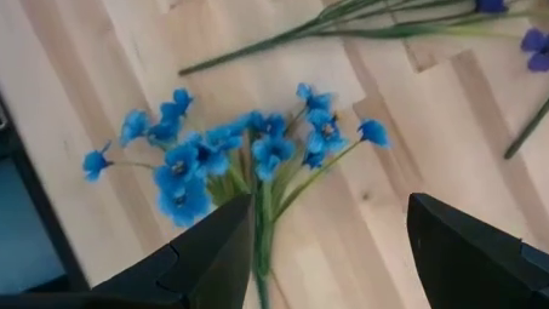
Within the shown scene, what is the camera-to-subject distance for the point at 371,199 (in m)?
0.319

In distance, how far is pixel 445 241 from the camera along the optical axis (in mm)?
82

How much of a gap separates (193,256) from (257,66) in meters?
0.276

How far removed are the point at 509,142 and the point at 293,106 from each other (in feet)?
0.559

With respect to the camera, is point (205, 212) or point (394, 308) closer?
point (205, 212)

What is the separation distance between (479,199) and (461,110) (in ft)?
0.232

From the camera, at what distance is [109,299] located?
0.040m

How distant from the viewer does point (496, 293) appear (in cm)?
6.5

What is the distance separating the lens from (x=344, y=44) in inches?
12.17

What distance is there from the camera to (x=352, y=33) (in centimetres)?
30.5

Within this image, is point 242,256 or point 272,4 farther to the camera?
point 272,4

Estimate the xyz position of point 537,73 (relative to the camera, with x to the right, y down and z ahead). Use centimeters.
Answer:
(19.5, -6.0, 27.4)

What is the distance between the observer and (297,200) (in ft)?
1.101

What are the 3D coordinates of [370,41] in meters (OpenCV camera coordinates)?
(0.076, -0.089, 0.304)

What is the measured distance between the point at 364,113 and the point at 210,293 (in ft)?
0.862

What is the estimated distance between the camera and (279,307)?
1.155 feet

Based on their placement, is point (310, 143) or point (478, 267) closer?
point (478, 267)

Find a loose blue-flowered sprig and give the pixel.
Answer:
[230,160]
